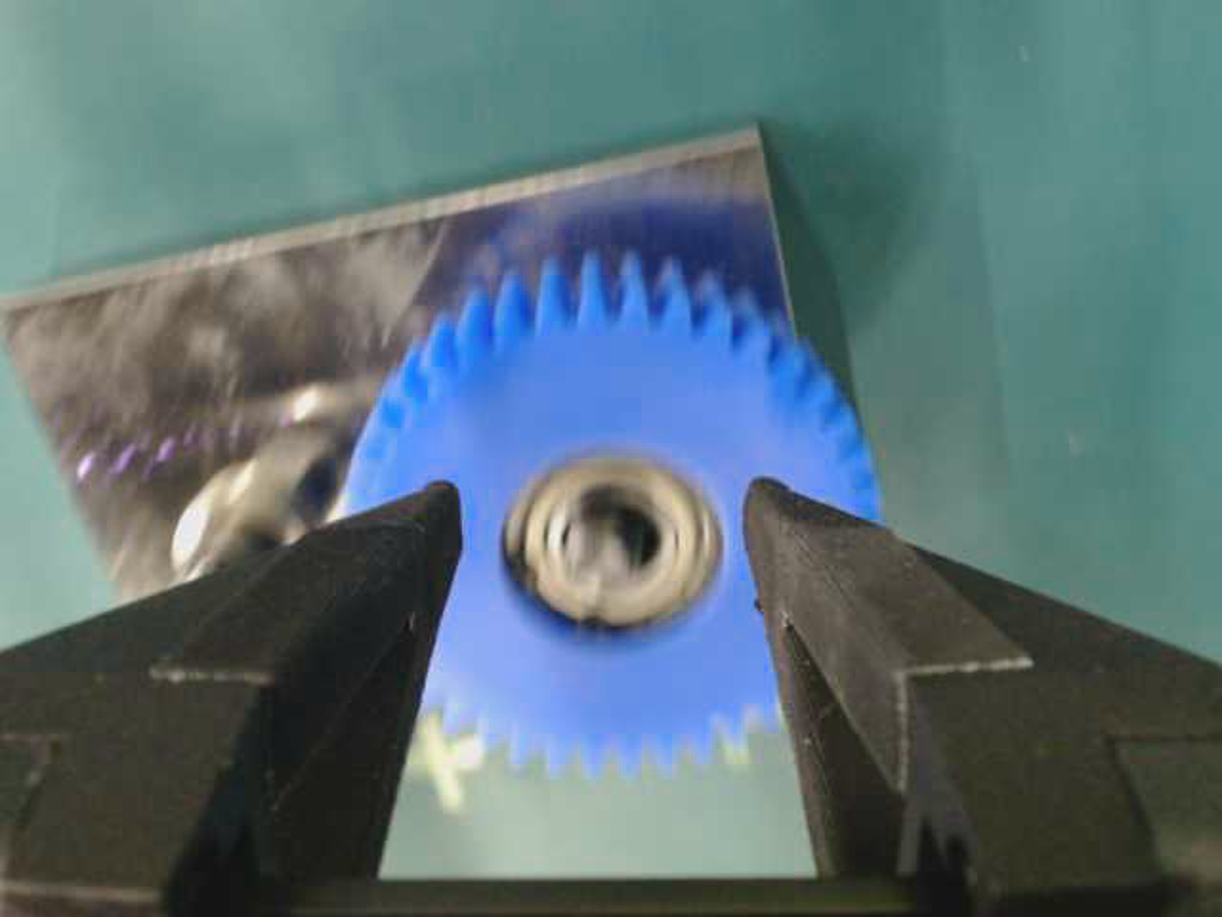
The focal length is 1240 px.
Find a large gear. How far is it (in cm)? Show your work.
Position in the image: (606, 575)
Edges: (487, 738), (716, 279)
Span in pixels = √((716 - 487)² + (738 - 279)²) = 513 px
True span ≈ 9.2 cm
Distance from the camera = focal length · true span / span in pixels = 1240 · 9.2 / 513 = 22.2 cm
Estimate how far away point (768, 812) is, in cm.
30.5
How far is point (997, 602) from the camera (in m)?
0.105
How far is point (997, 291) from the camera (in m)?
0.245
